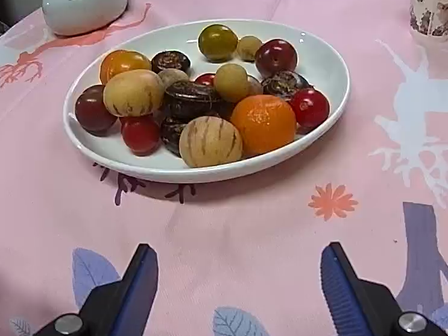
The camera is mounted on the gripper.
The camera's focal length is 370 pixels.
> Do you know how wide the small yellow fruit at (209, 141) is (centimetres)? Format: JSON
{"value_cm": 4.0}
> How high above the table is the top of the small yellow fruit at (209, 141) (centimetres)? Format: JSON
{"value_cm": 5.2}
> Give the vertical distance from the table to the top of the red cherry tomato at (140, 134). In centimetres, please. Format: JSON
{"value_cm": 3.4}
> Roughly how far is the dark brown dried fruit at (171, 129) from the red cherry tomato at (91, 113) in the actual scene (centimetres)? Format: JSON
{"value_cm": 7.2}
